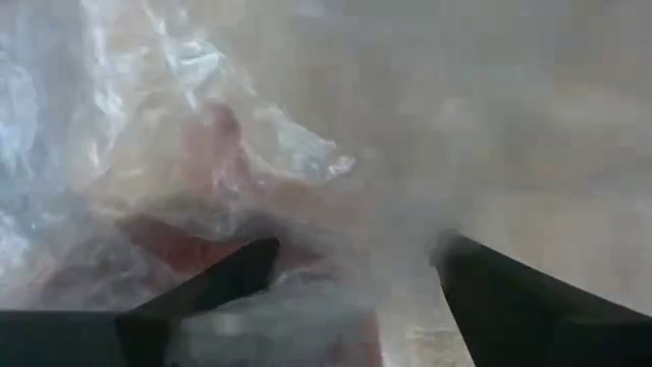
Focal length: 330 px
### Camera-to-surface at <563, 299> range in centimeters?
Depth: 6.1cm.

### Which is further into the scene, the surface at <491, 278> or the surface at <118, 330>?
The surface at <491, 278>, by depth.

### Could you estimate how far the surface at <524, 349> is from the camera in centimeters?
6.5cm from the camera.

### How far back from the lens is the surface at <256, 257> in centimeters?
8.3cm.

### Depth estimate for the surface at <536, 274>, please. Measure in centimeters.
I'd estimate 7.2cm.

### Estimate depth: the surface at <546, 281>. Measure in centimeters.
I'd estimate 6.8cm.

